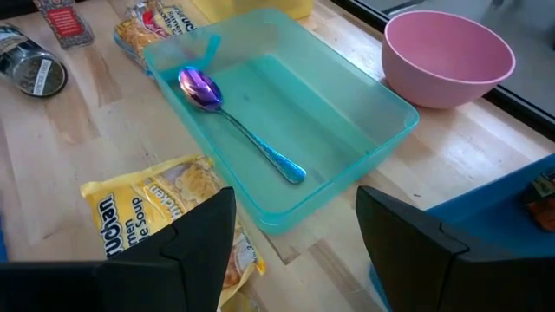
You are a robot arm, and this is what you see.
Prompt: By how much, and which way, is the packet @ column 147, row 198 off to the side of the gripper in cm? Count right as positive.
Response: -11.7

Prompt: If the gripper moves 20 cm in the direction it points, is it still short of the packet @ column 147, row 198, or not? Answer yes or no.
Response: No

Prompt: The spice jar @ column 31, row 68: left or right of the hand?
Response: left

Prompt: Along the approach direction, how far is the spice jar @ column 31, row 68 past the fingertips in cm?
Response: 24.0

Prompt: Determine the vertical component, in the gripper camera image, of the spice jar @ column 31, row 68's offset from the gripper's pointing line. Measure in cm. Positive means down.
Response: -3.5

